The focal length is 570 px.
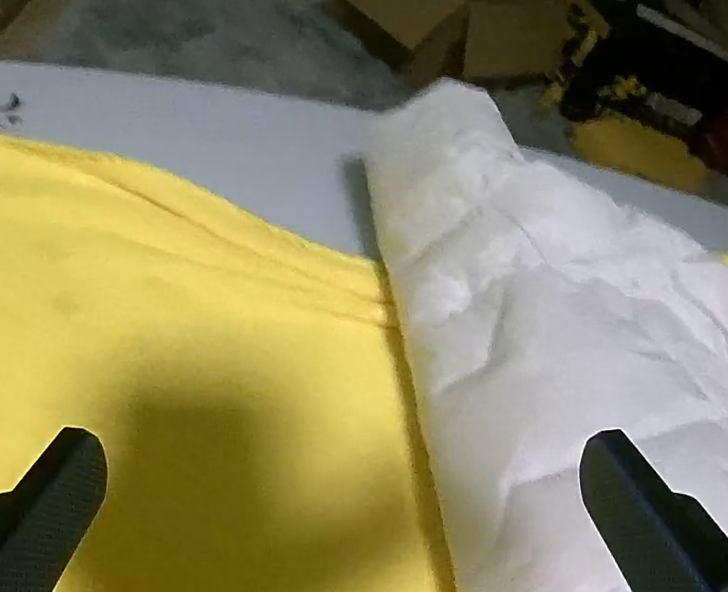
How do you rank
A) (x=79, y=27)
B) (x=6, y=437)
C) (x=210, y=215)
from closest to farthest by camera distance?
(x=6, y=437) < (x=210, y=215) < (x=79, y=27)

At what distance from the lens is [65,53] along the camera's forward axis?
3.534 feet

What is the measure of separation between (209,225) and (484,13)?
1127 millimetres

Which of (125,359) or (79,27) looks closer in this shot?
(125,359)

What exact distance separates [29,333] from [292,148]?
0.817 ft

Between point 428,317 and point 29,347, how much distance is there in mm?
213

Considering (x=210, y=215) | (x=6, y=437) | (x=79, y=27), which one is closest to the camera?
(x=6, y=437)

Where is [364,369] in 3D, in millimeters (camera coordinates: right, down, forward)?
(0, 41, 318)

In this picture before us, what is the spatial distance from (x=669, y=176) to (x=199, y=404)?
5.360 ft

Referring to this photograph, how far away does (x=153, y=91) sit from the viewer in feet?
1.44

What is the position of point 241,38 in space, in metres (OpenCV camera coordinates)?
(-0.308, -0.648, 1.314)

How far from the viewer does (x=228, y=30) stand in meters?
1.32

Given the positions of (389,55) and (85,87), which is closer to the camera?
(85,87)

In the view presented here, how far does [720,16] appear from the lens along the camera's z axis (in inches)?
64.11

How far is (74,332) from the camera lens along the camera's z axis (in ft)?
0.91

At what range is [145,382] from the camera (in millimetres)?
275

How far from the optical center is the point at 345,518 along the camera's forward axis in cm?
26.4

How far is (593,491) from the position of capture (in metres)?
0.10

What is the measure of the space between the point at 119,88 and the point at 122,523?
0.36 m

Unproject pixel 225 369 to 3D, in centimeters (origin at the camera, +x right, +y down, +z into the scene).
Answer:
(-7.3, 3.9, 29.4)

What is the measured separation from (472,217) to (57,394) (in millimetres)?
243

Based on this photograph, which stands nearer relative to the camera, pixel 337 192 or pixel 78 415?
pixel 78 415

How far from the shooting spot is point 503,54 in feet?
4.30
